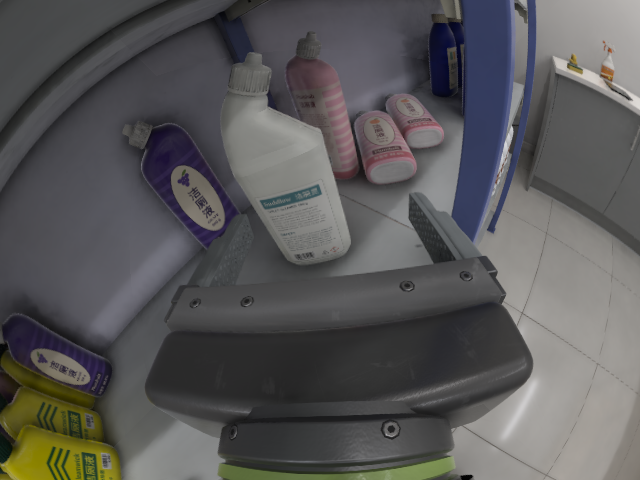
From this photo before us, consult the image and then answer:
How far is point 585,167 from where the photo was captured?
2.530 ft

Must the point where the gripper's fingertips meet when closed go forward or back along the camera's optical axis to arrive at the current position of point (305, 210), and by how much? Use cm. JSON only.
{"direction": "forward", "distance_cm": 7.9}

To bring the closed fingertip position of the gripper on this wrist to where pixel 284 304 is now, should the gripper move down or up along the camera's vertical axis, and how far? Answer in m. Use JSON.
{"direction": "down", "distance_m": 0.036}

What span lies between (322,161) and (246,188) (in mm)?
76

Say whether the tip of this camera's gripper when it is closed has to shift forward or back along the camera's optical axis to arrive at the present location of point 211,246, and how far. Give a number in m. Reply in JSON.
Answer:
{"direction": "back", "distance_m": 0.032}

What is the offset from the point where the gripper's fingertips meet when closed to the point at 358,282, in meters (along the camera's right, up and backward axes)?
(0.006, -0.030, 0.088)

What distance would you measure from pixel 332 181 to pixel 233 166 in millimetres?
95

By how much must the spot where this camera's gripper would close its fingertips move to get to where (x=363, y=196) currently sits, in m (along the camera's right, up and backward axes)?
(0.063, 0.052, -0.213)

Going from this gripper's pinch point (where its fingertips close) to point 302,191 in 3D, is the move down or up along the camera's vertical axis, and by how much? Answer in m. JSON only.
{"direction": "up", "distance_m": 0.028}

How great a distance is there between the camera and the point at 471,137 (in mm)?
147

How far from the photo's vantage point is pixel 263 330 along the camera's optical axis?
0.065 m

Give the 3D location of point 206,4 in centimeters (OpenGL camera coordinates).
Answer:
(-9.8, 20.4, -12.2)

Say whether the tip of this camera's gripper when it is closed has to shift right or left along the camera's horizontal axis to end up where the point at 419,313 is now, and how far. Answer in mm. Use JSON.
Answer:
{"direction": "right", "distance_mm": 22}

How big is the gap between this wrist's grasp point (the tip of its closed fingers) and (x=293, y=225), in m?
0.100

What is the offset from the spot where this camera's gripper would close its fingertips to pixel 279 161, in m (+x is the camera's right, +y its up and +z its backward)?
(-0.040, 0.049, -0.033)

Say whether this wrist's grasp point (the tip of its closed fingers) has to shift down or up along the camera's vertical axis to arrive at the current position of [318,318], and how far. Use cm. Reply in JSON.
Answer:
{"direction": "down", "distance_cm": 3.9}

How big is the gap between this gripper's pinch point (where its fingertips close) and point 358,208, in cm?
20.9

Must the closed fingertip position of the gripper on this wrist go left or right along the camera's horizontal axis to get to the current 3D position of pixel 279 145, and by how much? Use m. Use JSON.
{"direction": "left", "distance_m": 0.039}

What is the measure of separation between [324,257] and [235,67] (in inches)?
9.17

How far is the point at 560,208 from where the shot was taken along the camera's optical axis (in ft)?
3.567
